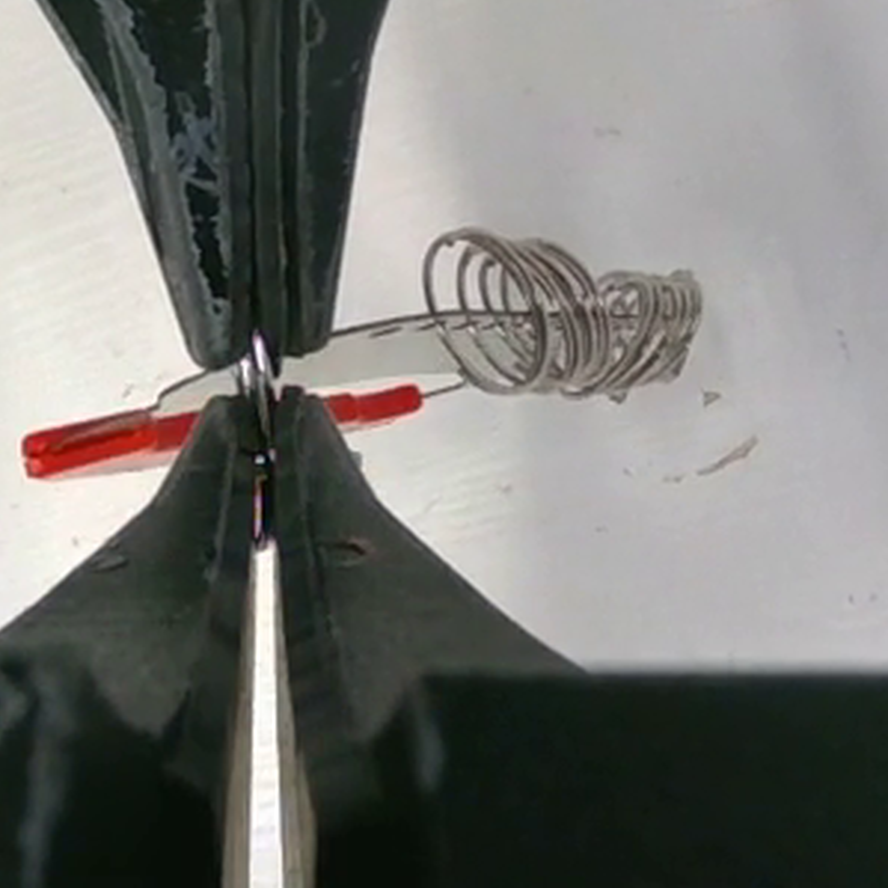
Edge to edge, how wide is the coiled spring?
3.9 centimetres
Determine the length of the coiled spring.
7.5 centimetres
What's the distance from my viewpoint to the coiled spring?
35.3 centimetres
